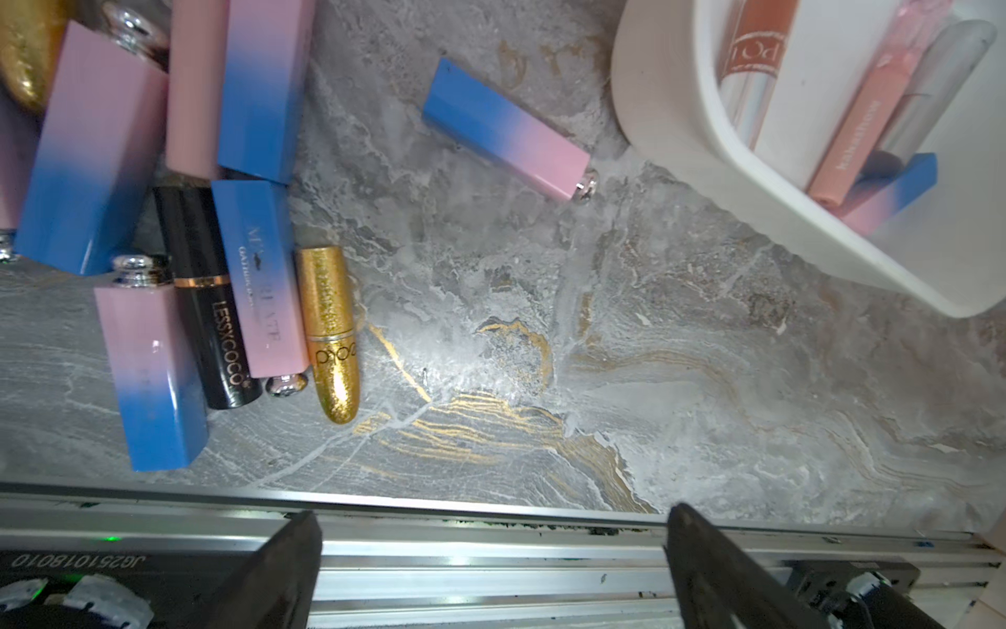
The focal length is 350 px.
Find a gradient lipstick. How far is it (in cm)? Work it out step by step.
Location: (506, 128)
Opposite edges: (430, 86), (592, 191)
Span in pixels = √((592 − 430)² + (191 − 86)²) = 193 px
Real span ≈ 7.8 cm
Depth = focal length × real span / span in pixels = 350 × 7.8 / 193 = 14.1 cm
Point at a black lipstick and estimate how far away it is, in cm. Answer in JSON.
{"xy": [204, 305], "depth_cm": 12.9}
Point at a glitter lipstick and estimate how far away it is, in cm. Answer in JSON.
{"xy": [329, 333], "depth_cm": 14.3}
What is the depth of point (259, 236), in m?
0.127
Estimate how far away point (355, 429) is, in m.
0.175
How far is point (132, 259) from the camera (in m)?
0.122
